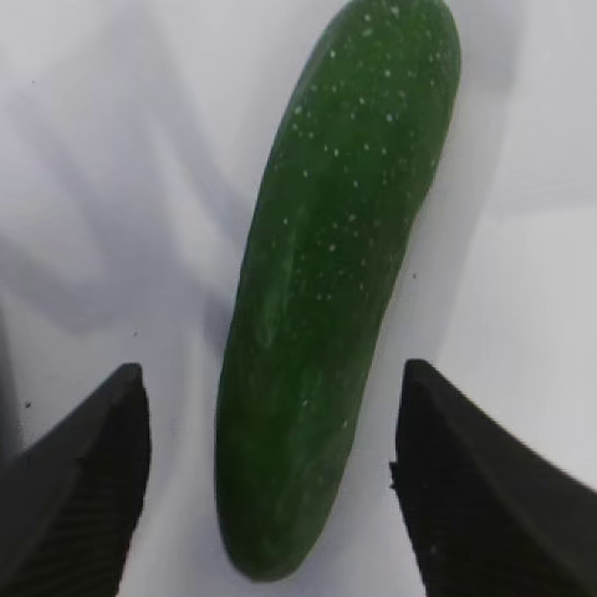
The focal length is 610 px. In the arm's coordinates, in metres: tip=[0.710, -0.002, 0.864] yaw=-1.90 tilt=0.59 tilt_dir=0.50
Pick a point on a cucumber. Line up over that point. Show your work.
Cucumber: at (333, 286)
Spot straight below the gripper: (353, 358)
Gap right in the picture ≈ -0.004 m
Gap up in the picture ≈ 0.020 m
Picture right, in the arm's axes = (cos(yaw), sin(yaw)) = (cos(-1.90), sin(-1.90)) = (-0.323, -0.946)
Picture up, in the arm's axes = (-sin(yaw), cos(yaw)) = (0.946, -0.323)
Move = gap right × picture right + gap up × picture up = -0.004 × (-0.323, -0.946) + 0.020 × (0.946, -0.323) = (0.020, -0.003) m
Goal = tip + move = (0.710, -0.002) + (0.020, -0.003) = (0.730, -0.005) m
Length of the move = √(0.020² + (-0.003)²) = 0.02022 m
Lined up before moving (within 0.02 m)? 0.02022 ≥ 0.02, so no
